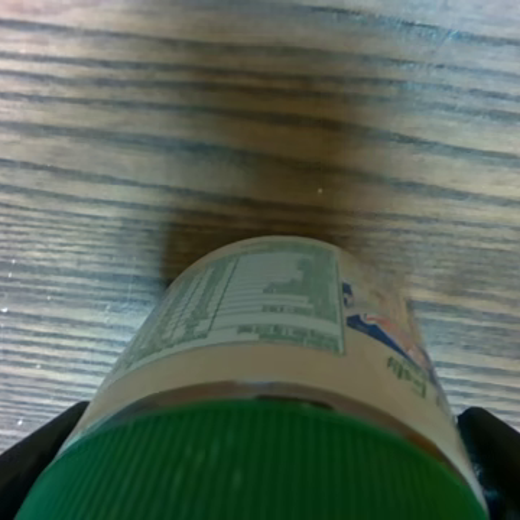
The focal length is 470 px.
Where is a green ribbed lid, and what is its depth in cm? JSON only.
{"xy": [215, 460], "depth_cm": 5.6}
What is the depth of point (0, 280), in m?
0.12
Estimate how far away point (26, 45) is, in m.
0.10
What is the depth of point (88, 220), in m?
0.11
